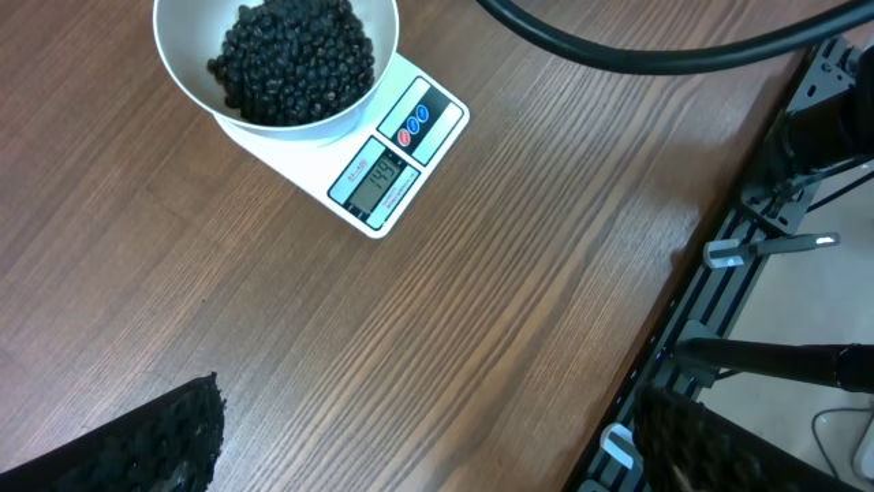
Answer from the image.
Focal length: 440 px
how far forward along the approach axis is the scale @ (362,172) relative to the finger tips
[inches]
12.0 inches
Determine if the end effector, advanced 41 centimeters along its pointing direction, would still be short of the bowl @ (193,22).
no
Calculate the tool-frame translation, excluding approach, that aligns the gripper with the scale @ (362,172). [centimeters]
6.6 centimeters left; 4.0 centimeters down
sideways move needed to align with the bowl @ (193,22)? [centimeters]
18.4 centimeters left
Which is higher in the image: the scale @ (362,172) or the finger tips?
the scale @ (362,172)
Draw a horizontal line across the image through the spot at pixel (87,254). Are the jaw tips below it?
yes
